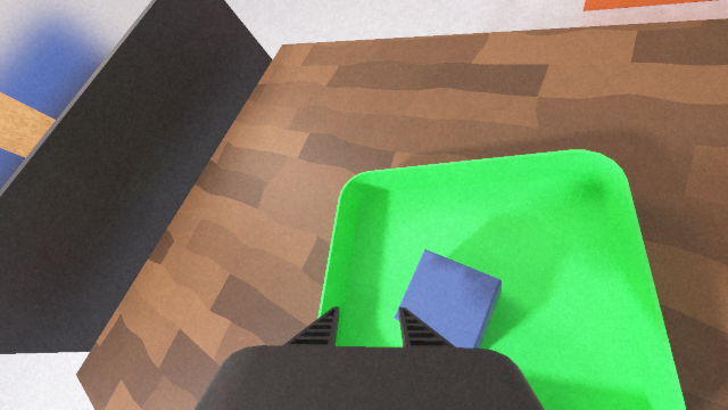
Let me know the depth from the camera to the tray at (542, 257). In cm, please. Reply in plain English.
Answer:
22.2 cm or so.
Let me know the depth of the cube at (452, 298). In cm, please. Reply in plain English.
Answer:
18.6 cm or so.
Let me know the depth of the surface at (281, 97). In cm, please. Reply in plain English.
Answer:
45.8 cm or so.
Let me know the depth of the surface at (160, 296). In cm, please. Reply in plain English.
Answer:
38.5 cm or so.
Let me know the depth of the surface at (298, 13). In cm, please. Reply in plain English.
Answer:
214.5 cm or so.
